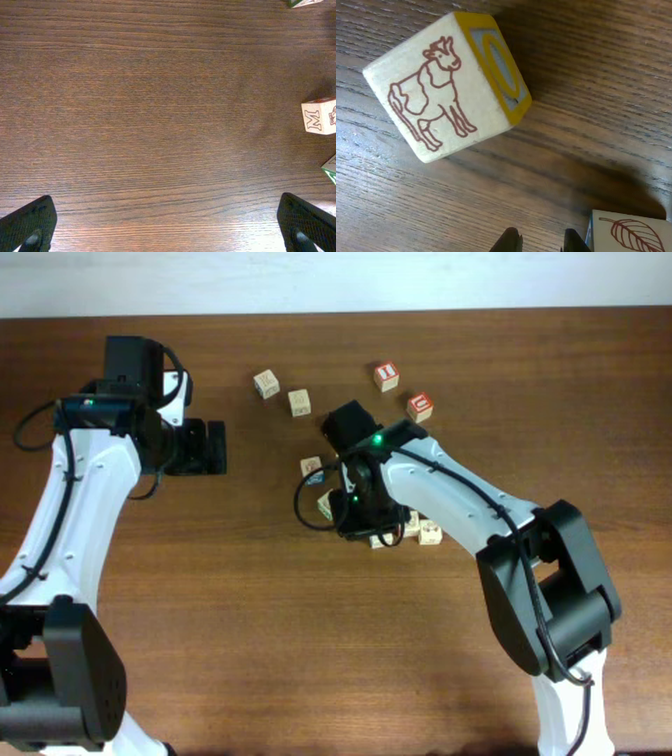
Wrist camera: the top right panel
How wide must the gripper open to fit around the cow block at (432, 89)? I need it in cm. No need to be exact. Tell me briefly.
Maybe 4 centimeters.
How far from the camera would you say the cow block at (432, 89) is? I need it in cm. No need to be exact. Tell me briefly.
Depth: 6 centimeters.
